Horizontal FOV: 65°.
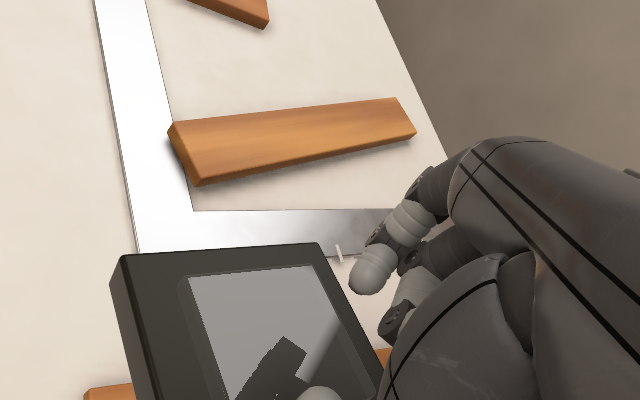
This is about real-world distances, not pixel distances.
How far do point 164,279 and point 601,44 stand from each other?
1.841 metres

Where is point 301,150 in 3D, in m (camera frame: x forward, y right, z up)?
(0.478, -0.018, 0.047)

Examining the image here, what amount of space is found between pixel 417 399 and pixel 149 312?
104 mm

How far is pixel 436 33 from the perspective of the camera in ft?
7.057

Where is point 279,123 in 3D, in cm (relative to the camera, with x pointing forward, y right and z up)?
(47.8, -3.9, 7.3)

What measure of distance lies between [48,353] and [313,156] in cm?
28.1

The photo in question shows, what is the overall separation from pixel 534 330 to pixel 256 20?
0.538 metres

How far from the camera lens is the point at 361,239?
0.488m

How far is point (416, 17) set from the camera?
7.336ft

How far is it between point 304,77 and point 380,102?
99 mm

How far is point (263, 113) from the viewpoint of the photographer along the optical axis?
1.548 feet

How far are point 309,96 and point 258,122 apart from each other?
0.114 metres

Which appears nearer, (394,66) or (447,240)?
(447,240)

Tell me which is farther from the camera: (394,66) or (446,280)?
(394,66)

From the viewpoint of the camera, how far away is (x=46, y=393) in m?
0.284

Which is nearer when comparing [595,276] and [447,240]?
[595,276]

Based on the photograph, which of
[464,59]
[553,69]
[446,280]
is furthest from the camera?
[464,59]

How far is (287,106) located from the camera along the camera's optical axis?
0.527 m

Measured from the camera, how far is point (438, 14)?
2.143m

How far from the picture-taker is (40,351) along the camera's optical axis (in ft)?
0.960

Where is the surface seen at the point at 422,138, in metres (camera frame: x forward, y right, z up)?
(0.651, 0.133, 0.080)

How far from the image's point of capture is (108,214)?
1.171ft

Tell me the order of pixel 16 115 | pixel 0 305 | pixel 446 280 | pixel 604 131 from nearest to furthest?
pixel 446 280 < pixel 0 305 < pixel 16 115 < pixel 604 131
